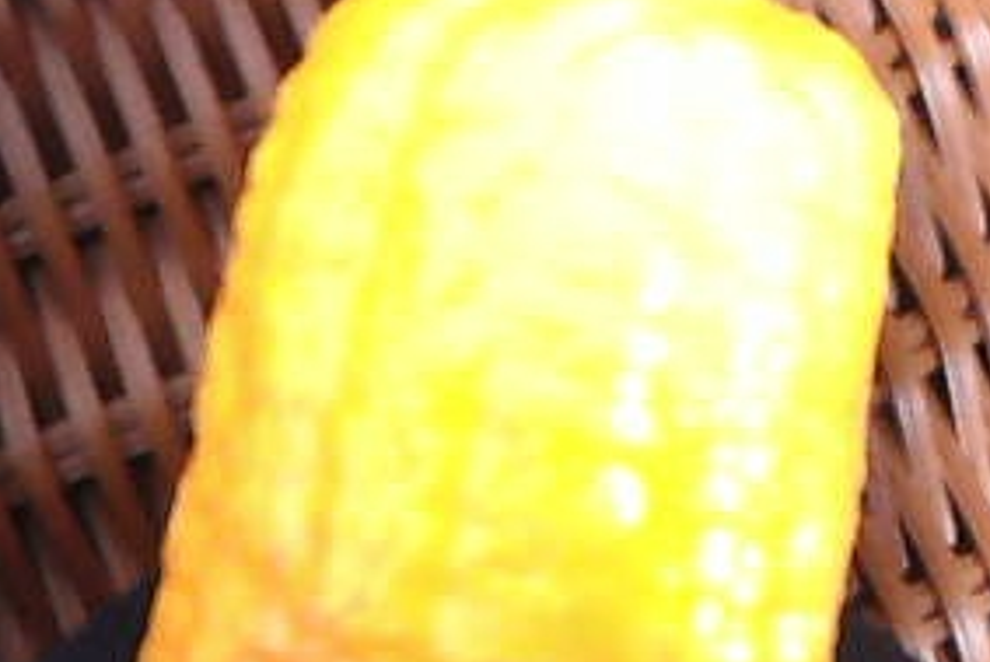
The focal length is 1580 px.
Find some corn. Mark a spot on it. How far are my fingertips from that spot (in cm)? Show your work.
Where the fingertips would meet: at (483, 615), depth ~ 12.3 cm
Corn: at (515, 551), depth ~ 8.6 cm
Ahead = object depth - fingertip depth = 8.6 - 12.3 = -3.7 cm
Right of the fingertips ~ 0.1 cm
Down from the fingertips ~ -1.2 cm
Total distance = sqrt(ahead**2 + right**2 + down**2) = sqrt((-3.7)**2 + 0.1**2 + (-1.2)**2) = 3.9 cm
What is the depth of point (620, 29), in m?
0.091
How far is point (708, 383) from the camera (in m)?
0.089
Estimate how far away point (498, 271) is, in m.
0.087
